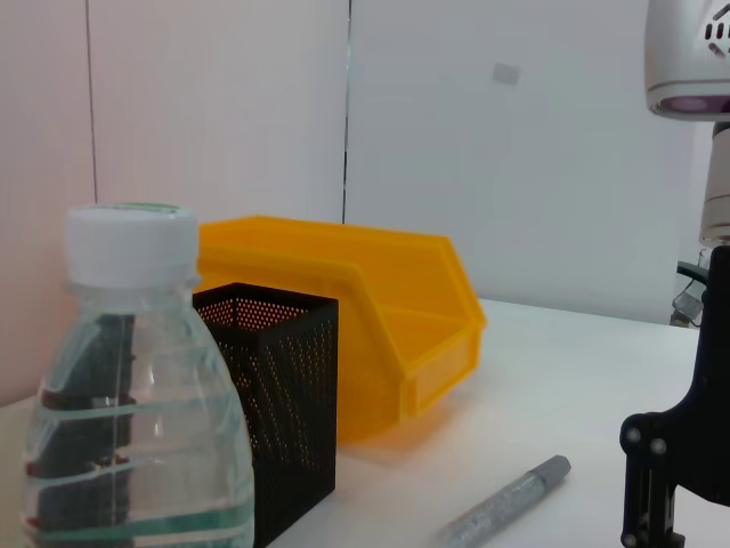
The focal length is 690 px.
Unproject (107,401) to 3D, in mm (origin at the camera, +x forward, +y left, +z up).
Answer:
(166, 59, -30)

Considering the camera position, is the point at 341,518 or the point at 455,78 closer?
the point at 341,518

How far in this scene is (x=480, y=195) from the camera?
82.4cm

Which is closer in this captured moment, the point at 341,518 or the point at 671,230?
the point at 341,518

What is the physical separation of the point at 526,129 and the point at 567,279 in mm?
177

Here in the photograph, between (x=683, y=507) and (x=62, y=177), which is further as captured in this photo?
(x=62, y=177)

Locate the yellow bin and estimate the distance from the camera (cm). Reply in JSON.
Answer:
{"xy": [376, 331], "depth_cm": 40.1}

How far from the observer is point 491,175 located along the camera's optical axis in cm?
81.5

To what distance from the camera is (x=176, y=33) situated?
23.49 inches

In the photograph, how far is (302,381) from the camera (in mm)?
343

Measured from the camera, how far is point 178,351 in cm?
17.4

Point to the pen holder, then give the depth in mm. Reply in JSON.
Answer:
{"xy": [278, 401], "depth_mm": 328}

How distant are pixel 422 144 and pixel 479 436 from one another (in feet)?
1.514

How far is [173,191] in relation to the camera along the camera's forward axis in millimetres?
620

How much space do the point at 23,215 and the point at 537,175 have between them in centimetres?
53.8

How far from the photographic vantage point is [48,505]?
0.168m

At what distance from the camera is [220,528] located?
177 mm

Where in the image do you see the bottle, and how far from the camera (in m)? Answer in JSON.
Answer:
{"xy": [138, 401], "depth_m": 0.167}

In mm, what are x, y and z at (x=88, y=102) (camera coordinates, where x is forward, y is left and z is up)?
(528, 202, 132)
